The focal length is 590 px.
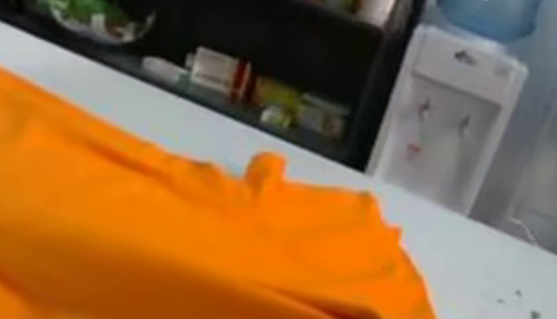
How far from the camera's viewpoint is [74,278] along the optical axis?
0.304 m

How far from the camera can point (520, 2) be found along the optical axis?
4.630 ft

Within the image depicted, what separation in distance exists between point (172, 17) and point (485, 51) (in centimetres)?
111.0

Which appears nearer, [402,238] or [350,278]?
[350,278]

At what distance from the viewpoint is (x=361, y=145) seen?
1827 millimetres

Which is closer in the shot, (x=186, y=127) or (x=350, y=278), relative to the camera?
(x=350, y=278)

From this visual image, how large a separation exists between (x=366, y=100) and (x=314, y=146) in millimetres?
214

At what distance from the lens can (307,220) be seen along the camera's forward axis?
45.8cm

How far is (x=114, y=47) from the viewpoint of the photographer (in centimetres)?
202.8

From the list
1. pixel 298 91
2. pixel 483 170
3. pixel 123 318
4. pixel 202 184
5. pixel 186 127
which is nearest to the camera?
pixel 123 318

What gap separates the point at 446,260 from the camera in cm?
47.9

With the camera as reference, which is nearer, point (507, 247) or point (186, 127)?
point (507, 247)

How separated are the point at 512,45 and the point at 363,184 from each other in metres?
1.066

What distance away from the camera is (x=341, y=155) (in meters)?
1.738

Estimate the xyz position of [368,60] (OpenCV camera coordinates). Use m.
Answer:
(0.285, -0.307, 1.844)

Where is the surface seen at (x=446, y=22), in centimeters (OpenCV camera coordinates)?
(44.5, -36.1, 153.9)

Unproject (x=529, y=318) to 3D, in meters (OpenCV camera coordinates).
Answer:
(0.192, 0.121, 0.424)

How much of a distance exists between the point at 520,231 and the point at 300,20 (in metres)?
0.956

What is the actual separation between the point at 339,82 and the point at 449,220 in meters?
1.373

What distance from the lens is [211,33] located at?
203.8cm

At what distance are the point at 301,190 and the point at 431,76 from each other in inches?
40.65

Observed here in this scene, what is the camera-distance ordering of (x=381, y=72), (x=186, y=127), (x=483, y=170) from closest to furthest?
(x=186, y=127) < (x=483, y=170) < (x=381, y=72)

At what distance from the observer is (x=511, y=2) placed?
1.417 meters
